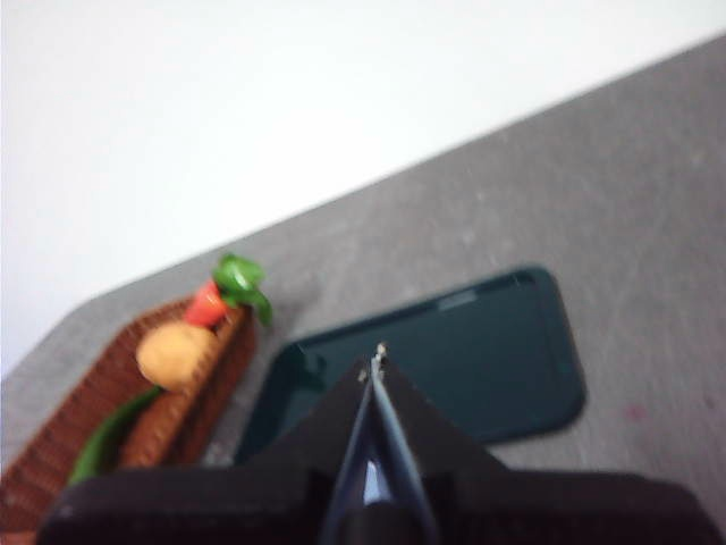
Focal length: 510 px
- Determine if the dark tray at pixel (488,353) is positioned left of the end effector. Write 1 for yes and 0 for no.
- 0
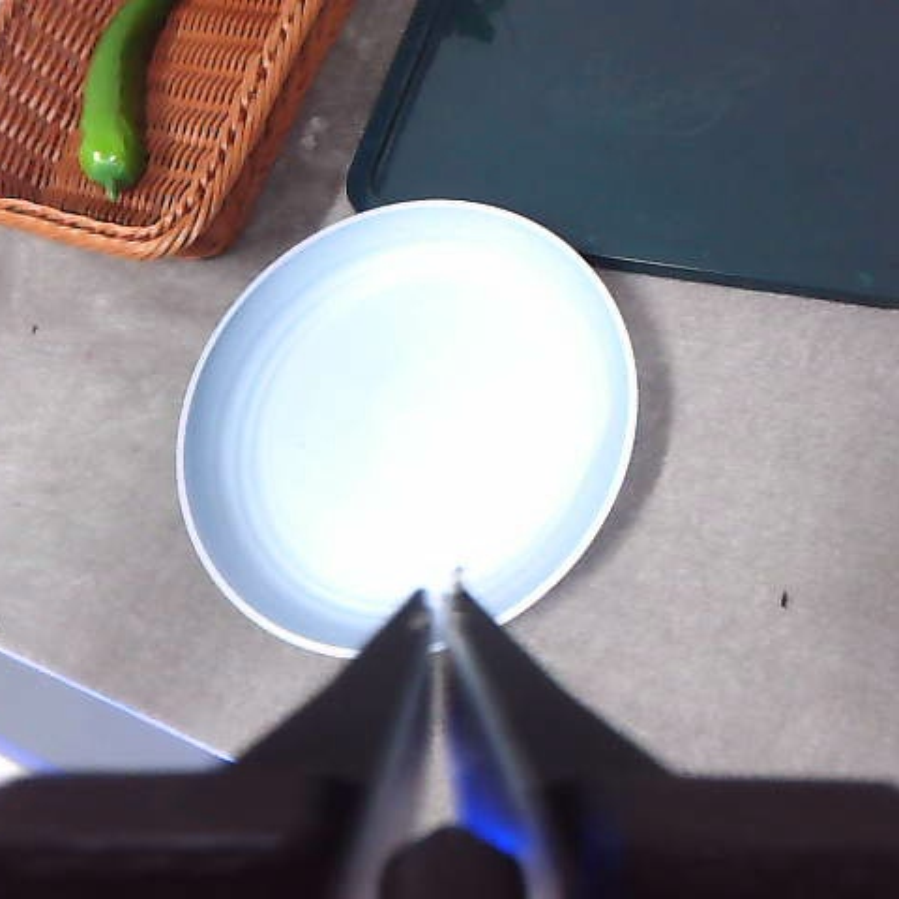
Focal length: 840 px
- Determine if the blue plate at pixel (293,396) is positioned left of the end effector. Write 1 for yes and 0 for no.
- 1
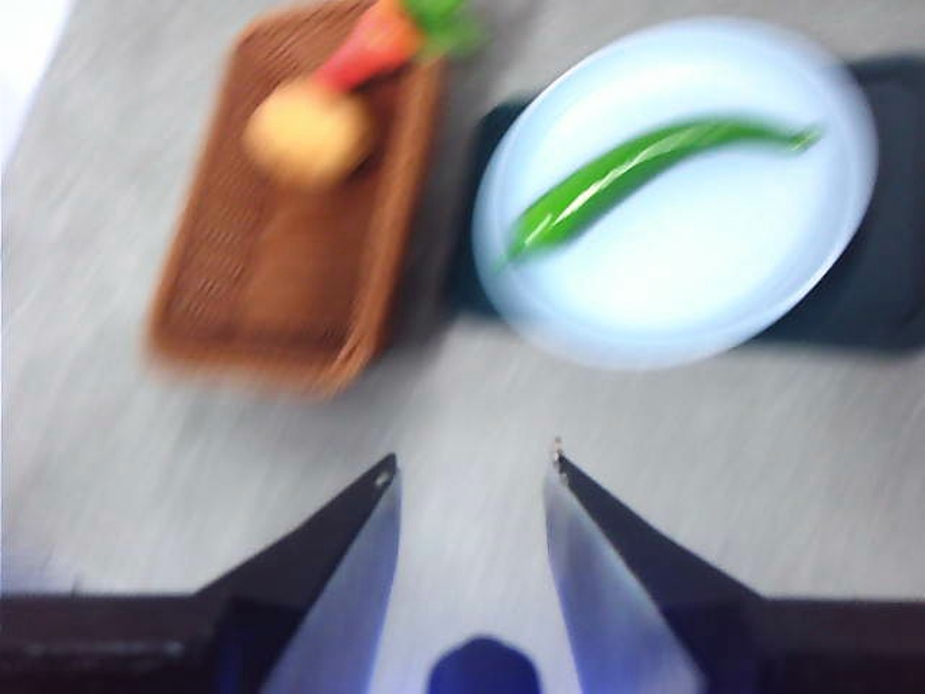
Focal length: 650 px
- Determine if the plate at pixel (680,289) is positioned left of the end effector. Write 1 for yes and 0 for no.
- 0
